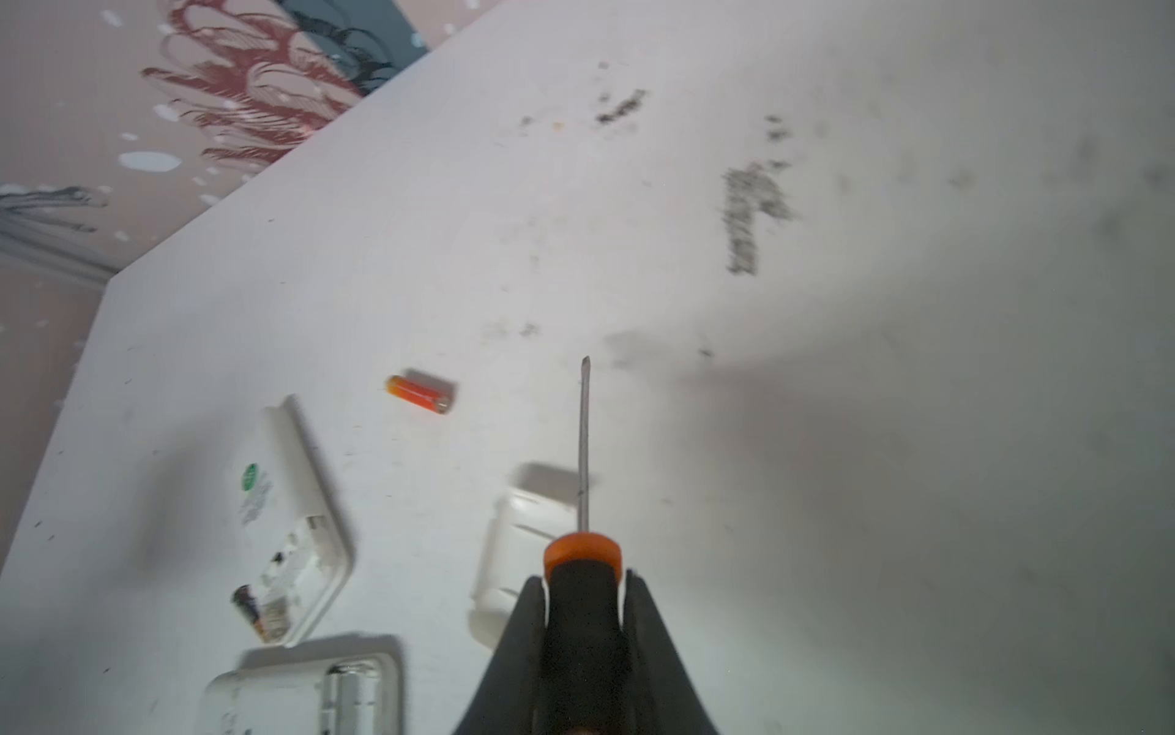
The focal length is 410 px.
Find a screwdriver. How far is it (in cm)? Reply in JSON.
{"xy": [581, 677], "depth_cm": 6.5}
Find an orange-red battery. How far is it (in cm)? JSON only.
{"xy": [430, 399], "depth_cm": 20.7}
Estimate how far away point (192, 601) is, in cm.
27.0
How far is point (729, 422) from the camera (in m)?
0.145
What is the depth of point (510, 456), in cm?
18.3
